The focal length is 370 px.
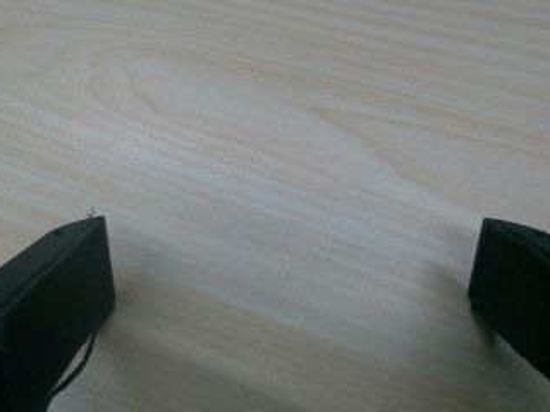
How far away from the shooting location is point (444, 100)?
0.132 m

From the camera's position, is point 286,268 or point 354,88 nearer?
point 286,268

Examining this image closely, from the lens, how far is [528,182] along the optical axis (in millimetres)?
118

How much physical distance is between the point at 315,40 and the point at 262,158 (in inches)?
2.29

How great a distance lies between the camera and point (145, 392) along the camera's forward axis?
3.41 inches

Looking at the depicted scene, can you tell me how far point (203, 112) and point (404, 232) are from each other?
74 millimetres

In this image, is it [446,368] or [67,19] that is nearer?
[446,368]

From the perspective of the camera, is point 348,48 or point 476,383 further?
point 348,48

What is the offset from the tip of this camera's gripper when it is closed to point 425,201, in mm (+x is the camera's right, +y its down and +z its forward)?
(41, -8, 0)

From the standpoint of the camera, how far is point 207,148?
0.388 ft

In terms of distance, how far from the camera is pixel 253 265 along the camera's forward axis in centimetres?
10.2

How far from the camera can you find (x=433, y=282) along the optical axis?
0.334 feet

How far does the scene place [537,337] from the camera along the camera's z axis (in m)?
0.071

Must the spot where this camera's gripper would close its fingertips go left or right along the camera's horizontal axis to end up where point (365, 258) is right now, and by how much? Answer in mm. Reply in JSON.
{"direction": "right", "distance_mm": 21}

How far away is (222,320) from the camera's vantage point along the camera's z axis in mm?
95

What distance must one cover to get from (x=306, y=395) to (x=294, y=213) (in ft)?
0.156

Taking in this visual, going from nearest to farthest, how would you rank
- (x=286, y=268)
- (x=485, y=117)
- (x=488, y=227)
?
(x=488, y=227)
(x=286, y=268)
(x=485, y=117)

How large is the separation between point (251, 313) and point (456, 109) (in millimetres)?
97

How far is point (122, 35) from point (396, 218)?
0.396 feet

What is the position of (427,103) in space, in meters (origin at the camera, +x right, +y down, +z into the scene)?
(0.052, -0.035, 0.131)

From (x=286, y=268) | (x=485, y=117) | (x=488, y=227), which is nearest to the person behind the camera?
(x=488, y=227)

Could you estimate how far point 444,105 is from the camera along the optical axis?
0.131 meters

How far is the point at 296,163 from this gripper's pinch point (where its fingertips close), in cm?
2.0

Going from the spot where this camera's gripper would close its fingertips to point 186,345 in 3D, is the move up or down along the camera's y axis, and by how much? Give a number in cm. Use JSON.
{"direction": "down", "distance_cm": 2.8}

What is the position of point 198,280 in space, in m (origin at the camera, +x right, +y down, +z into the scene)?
(-0.021, 0.020, 0.099)

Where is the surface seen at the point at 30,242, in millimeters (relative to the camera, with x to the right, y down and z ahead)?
(-68, 10, 101)

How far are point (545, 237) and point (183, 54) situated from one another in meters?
0.124
